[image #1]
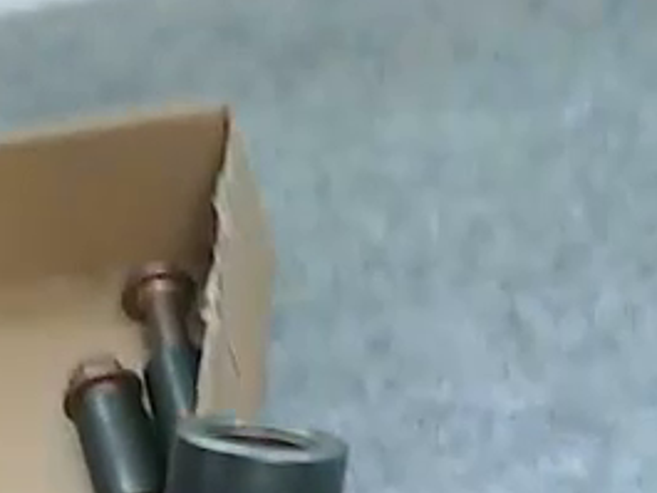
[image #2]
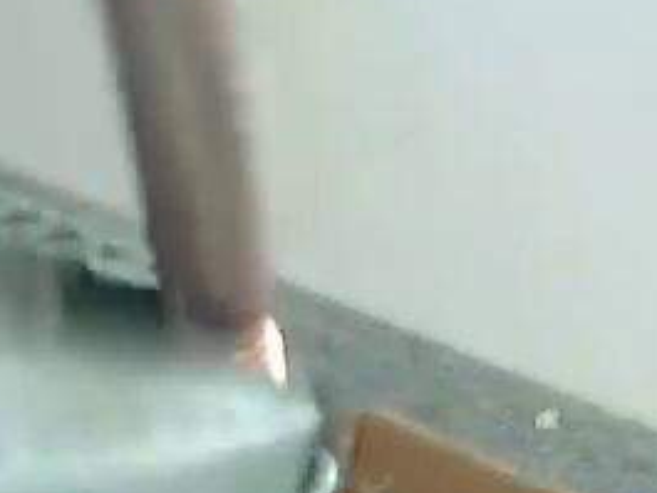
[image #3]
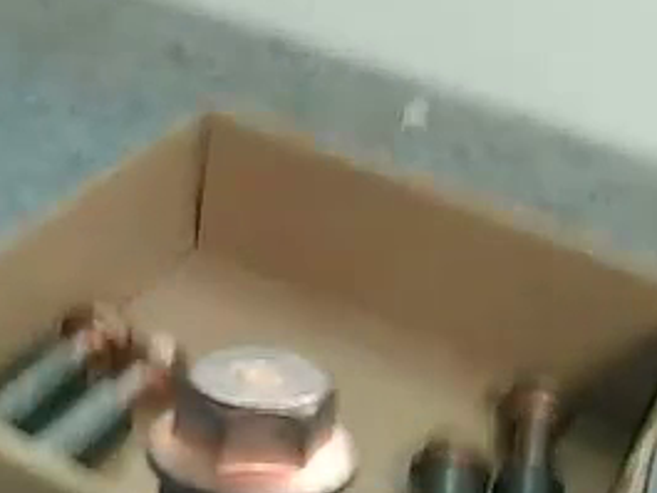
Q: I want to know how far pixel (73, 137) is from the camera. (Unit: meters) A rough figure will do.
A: 0.42
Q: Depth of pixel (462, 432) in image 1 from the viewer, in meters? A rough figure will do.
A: 0.27
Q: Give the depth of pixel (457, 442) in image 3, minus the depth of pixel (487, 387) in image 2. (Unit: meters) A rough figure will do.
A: -0.19
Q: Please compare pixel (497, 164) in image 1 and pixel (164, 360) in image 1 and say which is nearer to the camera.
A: pixel (164, 360) in image 1
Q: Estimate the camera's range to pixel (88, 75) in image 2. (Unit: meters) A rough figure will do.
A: 0.62
